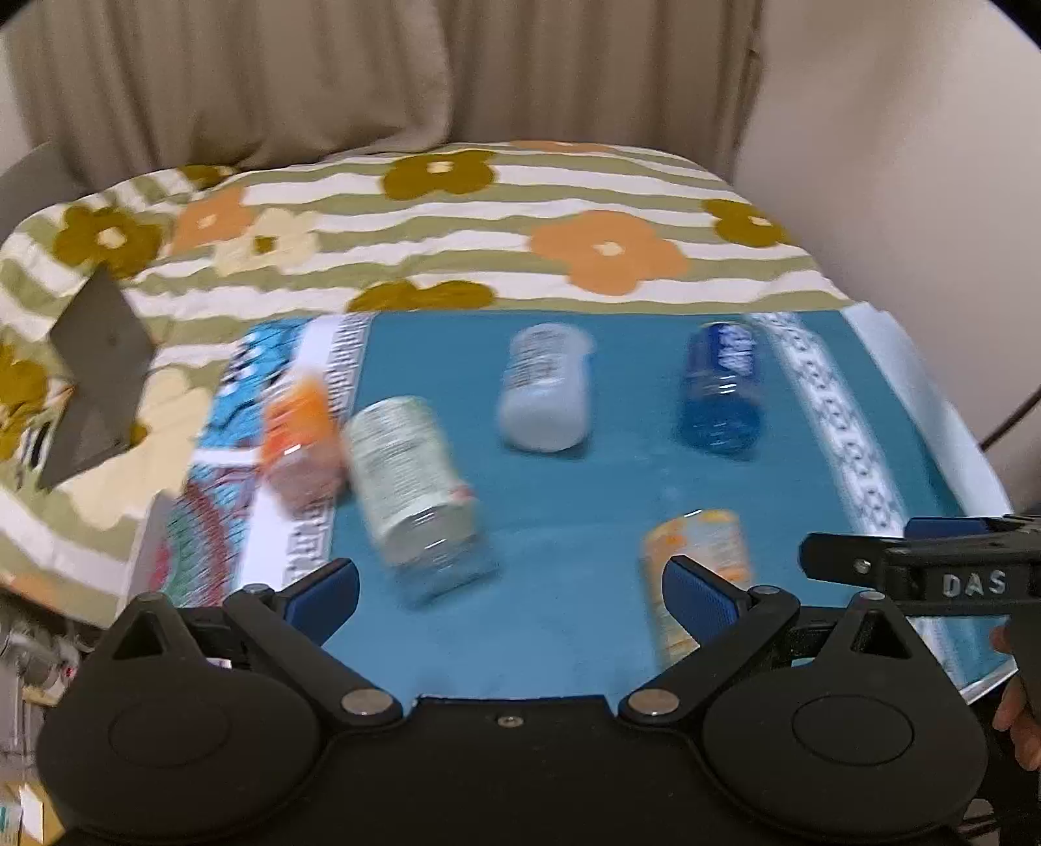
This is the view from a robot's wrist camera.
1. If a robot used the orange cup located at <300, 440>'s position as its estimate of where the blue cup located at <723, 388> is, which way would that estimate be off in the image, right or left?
left
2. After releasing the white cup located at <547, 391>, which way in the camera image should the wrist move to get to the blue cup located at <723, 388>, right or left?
right
